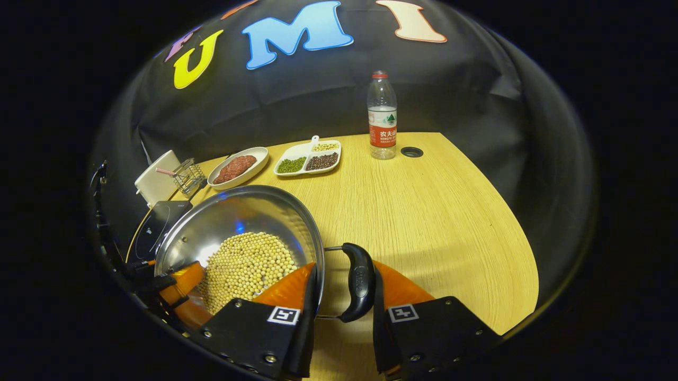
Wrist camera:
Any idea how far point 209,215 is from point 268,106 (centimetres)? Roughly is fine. Approx. 42 centimetres.
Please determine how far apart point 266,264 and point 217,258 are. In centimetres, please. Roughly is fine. Approx. 10 centimetres.
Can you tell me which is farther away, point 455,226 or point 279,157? Point 279,157.
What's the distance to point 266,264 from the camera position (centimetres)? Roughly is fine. Approx. 19 centimetres.
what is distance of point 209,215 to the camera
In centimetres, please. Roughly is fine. Approx. 22 centimetres.
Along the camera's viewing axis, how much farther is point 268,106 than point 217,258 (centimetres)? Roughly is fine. Approx. 24 centimetres.
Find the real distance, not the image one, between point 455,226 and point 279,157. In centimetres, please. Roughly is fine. Approx. 46 centimetres.
